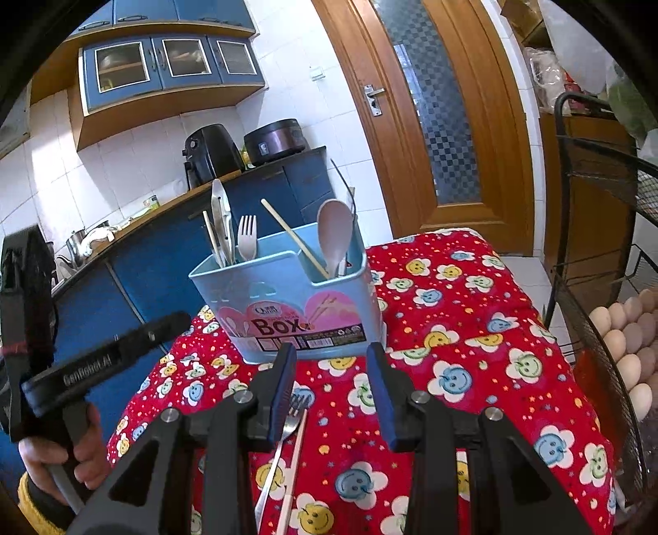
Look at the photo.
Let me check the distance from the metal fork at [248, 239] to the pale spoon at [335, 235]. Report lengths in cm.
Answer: 12.8
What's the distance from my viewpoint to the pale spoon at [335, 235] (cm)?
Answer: 19.8
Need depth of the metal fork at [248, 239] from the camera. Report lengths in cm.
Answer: 27.8
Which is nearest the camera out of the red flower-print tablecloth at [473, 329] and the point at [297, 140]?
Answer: red flower-print tablecloth at [473, 329]
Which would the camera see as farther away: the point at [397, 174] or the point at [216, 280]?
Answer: point at [397, 174]
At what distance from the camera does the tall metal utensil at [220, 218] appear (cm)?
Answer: 28.2
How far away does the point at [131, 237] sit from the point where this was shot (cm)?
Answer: 51.3
